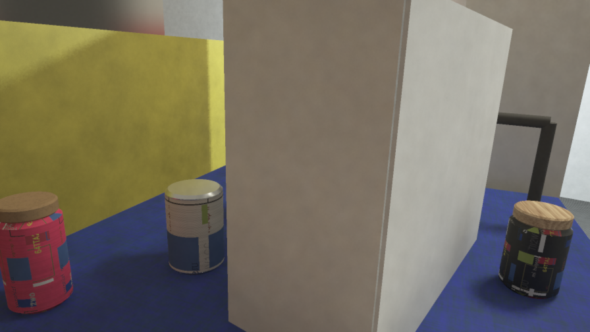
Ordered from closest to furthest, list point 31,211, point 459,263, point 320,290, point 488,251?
point 320,290 → point 31,211 → point 459,263 → point 488,251

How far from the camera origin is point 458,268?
0.54 meters

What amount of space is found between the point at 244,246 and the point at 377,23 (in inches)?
9.33

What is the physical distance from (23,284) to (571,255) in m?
0.73

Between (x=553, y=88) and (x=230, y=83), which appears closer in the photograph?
(x=230, y=83)

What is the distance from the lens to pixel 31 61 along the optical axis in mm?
581

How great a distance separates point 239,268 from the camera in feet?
1.29

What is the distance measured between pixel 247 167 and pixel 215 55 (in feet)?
2.44

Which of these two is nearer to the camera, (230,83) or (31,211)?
(230,83)

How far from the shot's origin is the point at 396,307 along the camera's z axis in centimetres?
34.3

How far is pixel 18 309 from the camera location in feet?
1.36

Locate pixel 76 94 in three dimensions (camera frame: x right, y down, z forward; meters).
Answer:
(-0.369, -0.121, 0.657)

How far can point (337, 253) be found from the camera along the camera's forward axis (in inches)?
12.42

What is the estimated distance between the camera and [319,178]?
1.021 feet

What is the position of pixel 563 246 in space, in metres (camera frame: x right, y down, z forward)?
(0.313, 0.093, 0.455)

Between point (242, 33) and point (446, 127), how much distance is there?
0.20 m

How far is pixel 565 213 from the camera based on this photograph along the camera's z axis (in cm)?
46.5
